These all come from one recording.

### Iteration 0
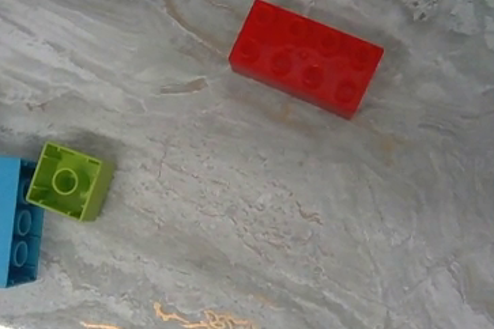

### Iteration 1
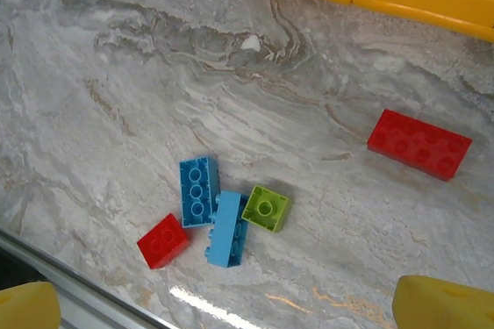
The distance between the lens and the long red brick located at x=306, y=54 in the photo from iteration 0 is 24.2 cm.
